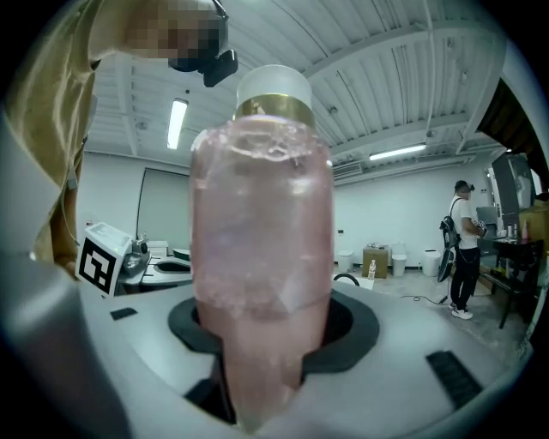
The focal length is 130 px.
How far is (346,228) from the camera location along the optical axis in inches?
138.94

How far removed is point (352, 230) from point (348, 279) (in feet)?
8.502

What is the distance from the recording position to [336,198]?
3.822 meters

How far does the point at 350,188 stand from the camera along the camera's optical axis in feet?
11.516

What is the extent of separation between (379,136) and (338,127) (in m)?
0.802

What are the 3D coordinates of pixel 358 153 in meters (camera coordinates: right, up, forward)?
(1.972, 1.490, 2.539)

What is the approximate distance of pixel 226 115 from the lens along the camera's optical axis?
5.426ft

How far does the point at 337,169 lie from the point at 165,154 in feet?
14.304

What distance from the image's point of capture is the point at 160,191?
2.632 m

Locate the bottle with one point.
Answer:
[262,241]

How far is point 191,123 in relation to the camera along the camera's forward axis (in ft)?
5.478

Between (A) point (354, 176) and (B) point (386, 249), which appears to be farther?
(A) point (354, 176)

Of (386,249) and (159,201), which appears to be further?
(159,201)

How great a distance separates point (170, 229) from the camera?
110.39 inches

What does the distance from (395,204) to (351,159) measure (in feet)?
5.367

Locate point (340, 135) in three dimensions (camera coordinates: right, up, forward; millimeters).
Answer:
(1239, 1549, 2063)

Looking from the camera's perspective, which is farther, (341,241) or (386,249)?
(341,241)

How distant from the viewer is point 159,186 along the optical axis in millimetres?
2596
